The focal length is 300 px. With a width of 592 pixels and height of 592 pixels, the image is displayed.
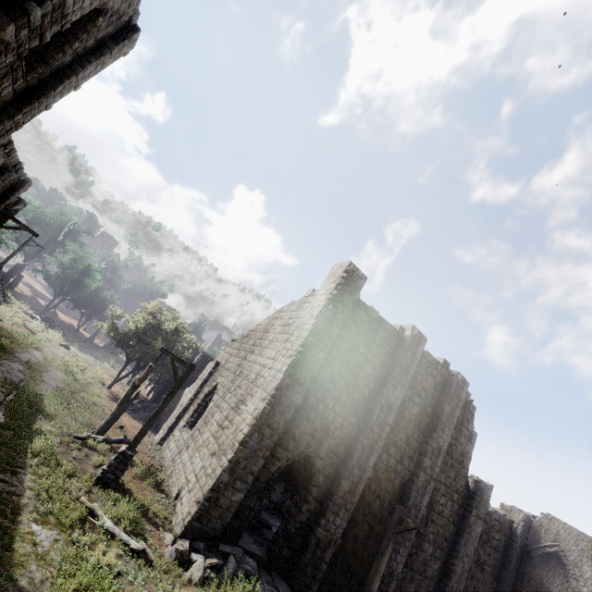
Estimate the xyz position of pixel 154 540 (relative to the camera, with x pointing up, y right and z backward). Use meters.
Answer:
(-7.40, -4.27, -8.95)

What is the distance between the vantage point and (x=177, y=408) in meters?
19.5

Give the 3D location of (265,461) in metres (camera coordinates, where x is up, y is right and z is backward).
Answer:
(-6.27, -1.18, -11.23)

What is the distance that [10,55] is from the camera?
6.82 meters

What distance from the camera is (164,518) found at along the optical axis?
34.4 feet

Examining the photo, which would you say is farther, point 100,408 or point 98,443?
point 100,408

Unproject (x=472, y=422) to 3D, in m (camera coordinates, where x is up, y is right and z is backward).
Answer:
(-7.48, 10.44, -17.53)

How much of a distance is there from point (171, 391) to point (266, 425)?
152 inches

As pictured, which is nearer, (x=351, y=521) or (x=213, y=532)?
(x=213, y=532)

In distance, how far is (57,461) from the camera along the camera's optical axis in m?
9.59

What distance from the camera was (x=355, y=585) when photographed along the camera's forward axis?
13.0 metres

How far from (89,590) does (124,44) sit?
54.9 ft

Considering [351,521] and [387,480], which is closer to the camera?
[351,521]

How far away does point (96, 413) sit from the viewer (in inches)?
645

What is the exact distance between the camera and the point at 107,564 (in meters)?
6.98

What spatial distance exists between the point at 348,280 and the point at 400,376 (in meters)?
5.51

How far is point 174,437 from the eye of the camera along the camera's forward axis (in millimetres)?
17328

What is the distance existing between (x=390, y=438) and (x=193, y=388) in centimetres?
1259

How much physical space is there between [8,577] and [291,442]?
8.53m

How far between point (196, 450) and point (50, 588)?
28.2 ft

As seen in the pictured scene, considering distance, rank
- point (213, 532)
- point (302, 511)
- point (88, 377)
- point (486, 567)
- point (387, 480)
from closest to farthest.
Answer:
point (213, 532)
point (302, 511)
point (387, 480)
point (486, 567)
point (88, 377)

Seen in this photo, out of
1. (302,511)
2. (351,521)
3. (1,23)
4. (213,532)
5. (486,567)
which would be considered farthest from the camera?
(486,567)

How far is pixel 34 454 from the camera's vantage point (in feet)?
30.0
